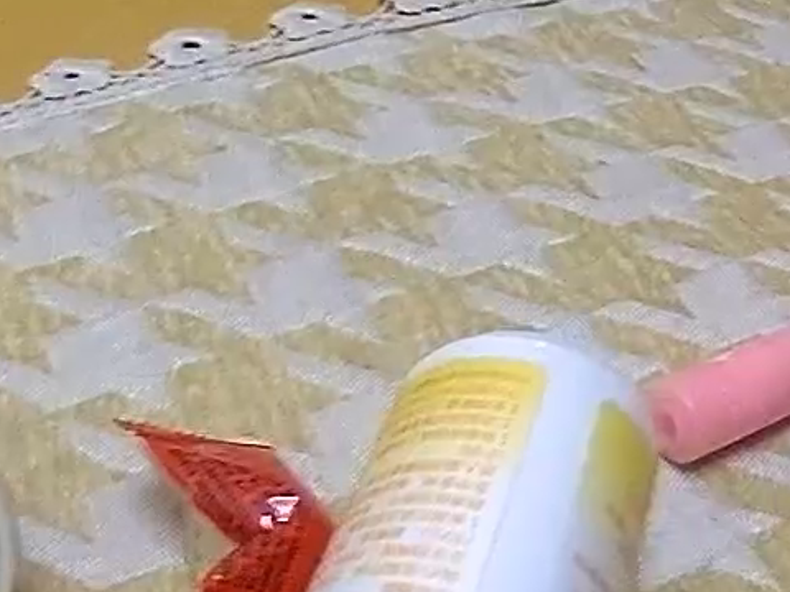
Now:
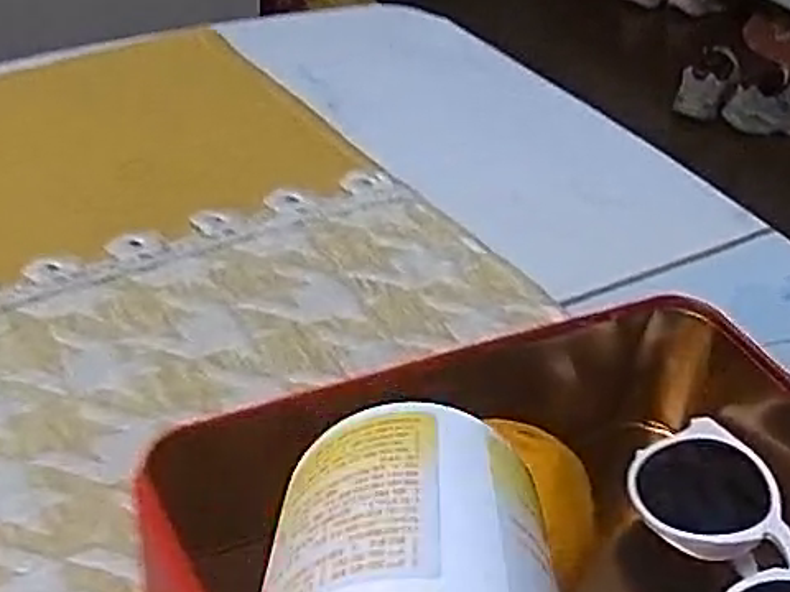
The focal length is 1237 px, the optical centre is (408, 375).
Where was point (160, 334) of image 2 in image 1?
out of view
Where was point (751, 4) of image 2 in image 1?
out of view
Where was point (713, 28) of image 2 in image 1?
out of view
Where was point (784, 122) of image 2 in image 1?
out of view
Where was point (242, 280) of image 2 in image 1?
out of view
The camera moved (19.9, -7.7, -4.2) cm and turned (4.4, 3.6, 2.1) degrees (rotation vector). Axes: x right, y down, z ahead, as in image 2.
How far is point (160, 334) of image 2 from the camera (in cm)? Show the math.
Same point in image 1: out of view, so can't triangulate
Estimated depth ≈ 43.2 cm
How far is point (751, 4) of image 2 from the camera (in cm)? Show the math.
Same point in image 1: out of view, so can't triangulate
Estimated depth ≈ 251.5 cm
